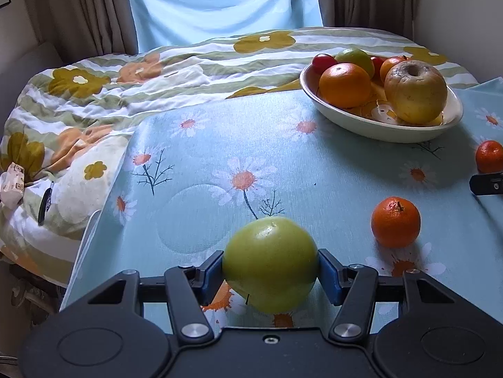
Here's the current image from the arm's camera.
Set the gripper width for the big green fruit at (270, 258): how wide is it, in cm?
5.0

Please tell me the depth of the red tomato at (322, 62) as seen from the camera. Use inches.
11.4

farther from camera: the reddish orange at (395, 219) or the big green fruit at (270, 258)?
reddish orange

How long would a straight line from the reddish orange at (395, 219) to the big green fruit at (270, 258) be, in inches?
3.6

